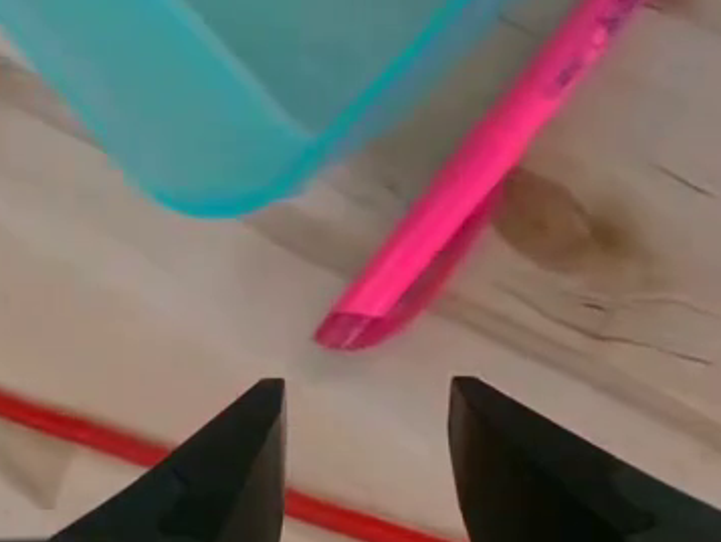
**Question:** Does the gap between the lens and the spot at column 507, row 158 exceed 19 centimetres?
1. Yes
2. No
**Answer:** 2.

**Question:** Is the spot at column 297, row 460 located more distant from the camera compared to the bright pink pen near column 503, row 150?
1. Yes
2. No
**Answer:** 1.

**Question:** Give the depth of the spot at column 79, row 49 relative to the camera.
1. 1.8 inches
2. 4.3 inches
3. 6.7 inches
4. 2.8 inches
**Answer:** 3.

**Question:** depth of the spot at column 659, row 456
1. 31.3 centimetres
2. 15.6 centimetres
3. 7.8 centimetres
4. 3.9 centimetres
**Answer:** 2.

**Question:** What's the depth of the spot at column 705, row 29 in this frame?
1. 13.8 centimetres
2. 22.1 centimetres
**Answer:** 1.

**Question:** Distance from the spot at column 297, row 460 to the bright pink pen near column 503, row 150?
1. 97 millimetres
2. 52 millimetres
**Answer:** 1.

